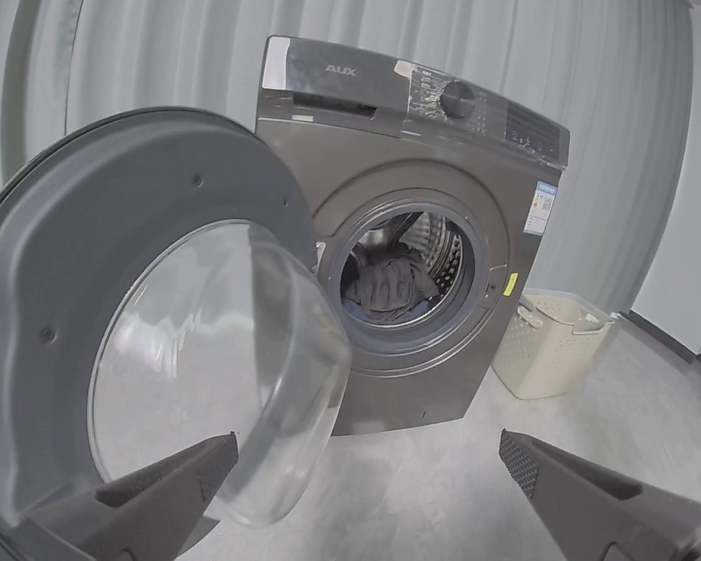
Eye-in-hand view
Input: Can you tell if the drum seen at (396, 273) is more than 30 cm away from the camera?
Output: Yes
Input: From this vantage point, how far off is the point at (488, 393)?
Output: Close to 92.3 cm.
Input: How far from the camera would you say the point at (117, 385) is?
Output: It's about 13.3 cm away.
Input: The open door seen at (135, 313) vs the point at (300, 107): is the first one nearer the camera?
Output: Yes
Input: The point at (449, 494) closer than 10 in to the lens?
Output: No
